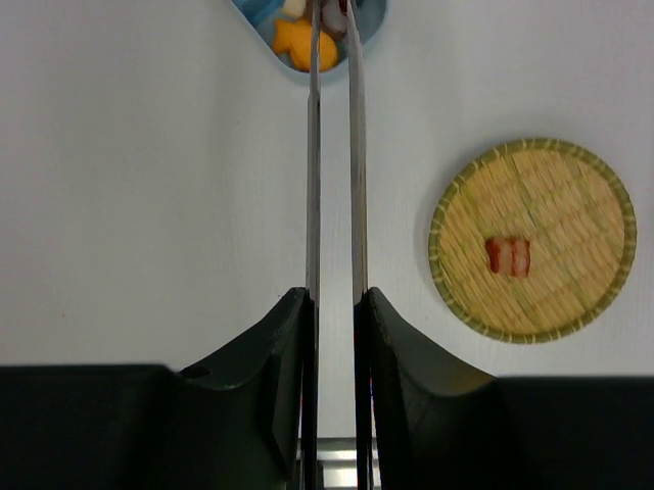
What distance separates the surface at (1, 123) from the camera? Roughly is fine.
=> 35 centimetres.
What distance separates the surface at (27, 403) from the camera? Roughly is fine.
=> 3 centimetres.
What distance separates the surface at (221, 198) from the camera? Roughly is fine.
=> 36 centimetres.
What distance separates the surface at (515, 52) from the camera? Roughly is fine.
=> 34 centimetres.
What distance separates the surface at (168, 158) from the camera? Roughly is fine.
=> 36 centimetres.
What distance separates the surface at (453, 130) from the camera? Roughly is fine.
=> 35 centimetres.
